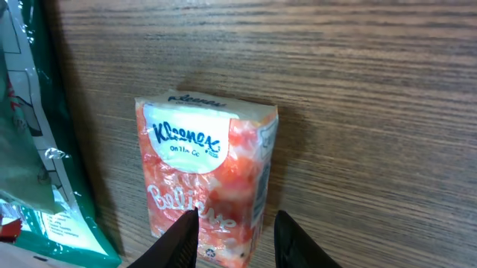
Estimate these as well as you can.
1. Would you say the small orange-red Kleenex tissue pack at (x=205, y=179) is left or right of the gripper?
left
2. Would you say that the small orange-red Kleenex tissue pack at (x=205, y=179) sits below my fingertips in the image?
no
